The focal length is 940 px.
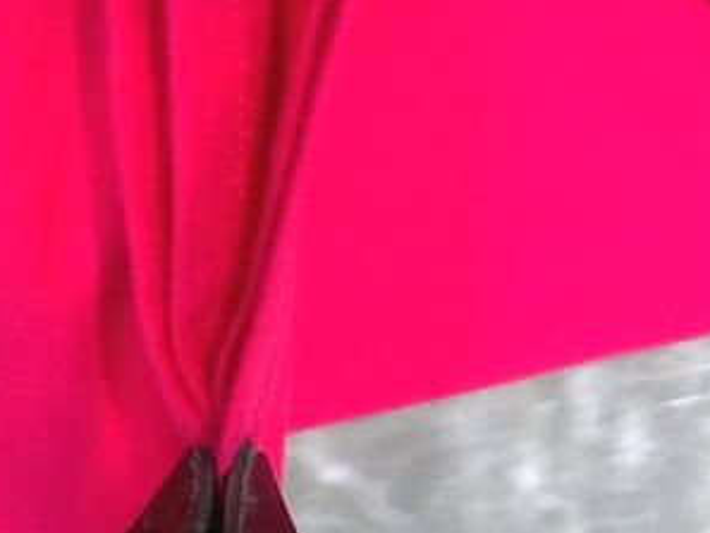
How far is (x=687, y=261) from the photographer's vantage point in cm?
25.7

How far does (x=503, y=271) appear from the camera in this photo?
235mm

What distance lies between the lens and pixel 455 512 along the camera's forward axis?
252 mm

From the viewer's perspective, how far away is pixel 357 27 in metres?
0.211

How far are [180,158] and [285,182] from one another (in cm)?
2.0

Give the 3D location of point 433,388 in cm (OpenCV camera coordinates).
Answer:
(1.9, 3.1, 23.7)

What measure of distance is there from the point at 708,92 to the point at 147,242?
15.1cm

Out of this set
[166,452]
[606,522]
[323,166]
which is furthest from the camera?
[606,522]

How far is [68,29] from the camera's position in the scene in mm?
183

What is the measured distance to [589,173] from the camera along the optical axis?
9.43 inches

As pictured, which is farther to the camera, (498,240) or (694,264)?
(694,264)

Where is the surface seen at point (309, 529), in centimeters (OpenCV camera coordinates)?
(-1.2, 6.7, 23.5)

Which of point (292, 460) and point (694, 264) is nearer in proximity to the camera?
point (292, 460)

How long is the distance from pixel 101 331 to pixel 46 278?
0.015 m

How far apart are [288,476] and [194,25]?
111 mm

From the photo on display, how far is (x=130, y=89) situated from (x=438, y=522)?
0.459ft

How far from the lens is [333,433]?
0.233 meters

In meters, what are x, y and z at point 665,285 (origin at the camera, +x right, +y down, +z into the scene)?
(0.081, 0.006, 0.256)

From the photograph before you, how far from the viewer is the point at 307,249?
0.215 meters

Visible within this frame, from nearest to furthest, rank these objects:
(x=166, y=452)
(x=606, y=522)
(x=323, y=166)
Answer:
(x=166, y=452), (x=323, y=166), (x=606, y=522)

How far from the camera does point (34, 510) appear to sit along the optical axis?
19.1cm

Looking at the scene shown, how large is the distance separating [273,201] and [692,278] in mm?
135

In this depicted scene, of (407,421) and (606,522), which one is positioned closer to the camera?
(407,421)
